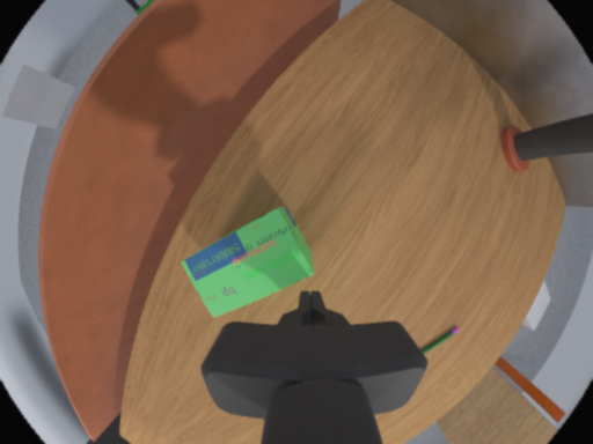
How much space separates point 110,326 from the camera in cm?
29.6

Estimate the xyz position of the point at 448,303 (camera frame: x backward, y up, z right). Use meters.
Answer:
(-0.248, -0.128, 0.239)

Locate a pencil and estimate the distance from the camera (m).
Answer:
(439, 340), 0.245 m

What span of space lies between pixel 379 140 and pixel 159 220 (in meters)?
0.388

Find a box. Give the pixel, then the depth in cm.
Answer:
(250, 263), 17.0 cm

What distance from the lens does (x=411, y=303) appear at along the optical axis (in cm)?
25.1

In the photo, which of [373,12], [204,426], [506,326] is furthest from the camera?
[204,426]

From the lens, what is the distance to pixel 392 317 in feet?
0.830

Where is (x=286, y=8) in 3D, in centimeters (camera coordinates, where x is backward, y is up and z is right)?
(-21.3, 35.1, -1.6)

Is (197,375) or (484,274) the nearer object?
(484,274)

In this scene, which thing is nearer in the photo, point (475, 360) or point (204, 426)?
point (475, 360)

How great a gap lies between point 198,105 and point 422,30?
1.377ft

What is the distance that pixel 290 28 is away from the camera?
266 millimetres

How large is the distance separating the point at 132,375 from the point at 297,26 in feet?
2.785

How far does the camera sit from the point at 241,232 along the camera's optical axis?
0.168m

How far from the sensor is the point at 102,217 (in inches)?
7.47

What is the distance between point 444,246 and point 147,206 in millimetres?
456

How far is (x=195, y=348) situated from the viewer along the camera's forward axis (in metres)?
0.272

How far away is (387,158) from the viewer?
240 millimetres
